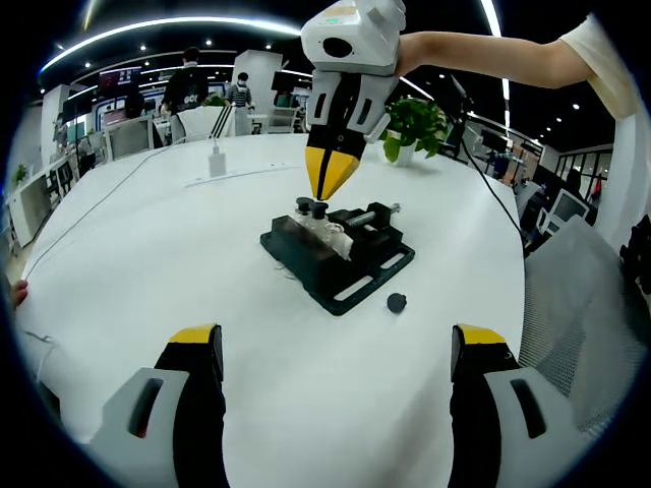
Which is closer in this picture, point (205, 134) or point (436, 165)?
point (205, 134)

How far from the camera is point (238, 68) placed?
3504mm

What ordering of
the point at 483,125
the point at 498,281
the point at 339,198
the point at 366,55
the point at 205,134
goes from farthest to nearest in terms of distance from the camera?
1. the point at 483,125
2. the point at 205,134
3. the point at 339,198
4. the point at 498,281
5. the point at 366,55

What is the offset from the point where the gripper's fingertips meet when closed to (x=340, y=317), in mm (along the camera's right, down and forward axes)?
(3, 14, 68)

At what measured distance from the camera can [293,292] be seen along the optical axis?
20.1 cm

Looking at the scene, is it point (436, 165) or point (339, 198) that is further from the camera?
point (436, 165)

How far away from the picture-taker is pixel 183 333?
0.076 metres

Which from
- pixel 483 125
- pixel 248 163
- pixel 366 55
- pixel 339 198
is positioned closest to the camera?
pixel 366 55

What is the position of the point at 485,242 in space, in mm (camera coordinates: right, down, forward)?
(323, 12, 371)

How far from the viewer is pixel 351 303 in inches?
7.55

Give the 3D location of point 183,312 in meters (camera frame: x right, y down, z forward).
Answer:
(-0.133, 0.068, 0.150)

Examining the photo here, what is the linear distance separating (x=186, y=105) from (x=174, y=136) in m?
1.230

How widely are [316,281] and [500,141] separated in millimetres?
5148

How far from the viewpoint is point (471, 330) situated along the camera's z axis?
0.086 meters

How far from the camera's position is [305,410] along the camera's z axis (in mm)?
108

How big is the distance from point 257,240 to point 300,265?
96mm

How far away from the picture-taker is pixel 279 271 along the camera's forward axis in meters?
0.222

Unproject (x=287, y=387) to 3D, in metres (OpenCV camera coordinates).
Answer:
(-0.031, 0.105, 0.120)

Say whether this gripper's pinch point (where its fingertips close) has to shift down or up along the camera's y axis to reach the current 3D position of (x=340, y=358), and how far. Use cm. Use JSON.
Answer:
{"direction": "down", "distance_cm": 3.6}

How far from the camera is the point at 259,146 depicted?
75.6 centimetres

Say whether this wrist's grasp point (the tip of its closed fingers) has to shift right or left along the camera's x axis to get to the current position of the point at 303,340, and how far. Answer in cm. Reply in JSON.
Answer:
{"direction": "left", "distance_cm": 2.7}

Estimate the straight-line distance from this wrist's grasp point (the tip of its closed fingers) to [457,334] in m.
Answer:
0.068

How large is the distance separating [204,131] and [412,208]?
3.399ft

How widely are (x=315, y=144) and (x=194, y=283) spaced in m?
0.181

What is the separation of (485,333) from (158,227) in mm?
383

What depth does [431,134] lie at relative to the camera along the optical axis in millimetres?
656

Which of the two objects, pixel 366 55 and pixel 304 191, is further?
pixel 304 191
